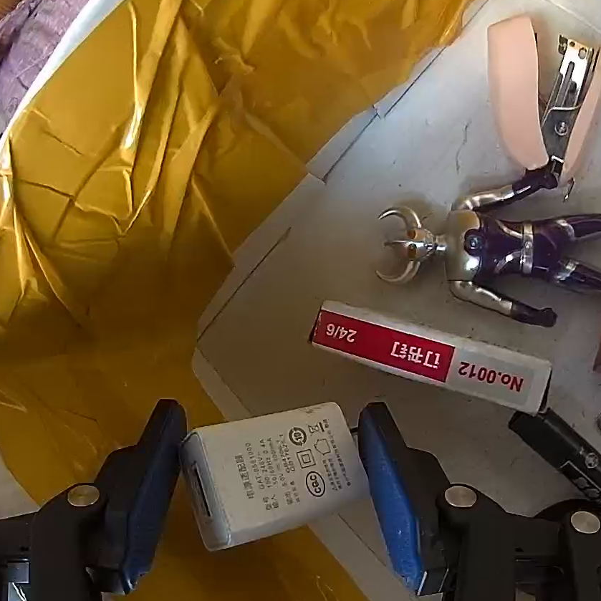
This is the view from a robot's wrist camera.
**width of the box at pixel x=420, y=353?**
1.4cm

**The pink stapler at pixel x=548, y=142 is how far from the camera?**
11.2cm

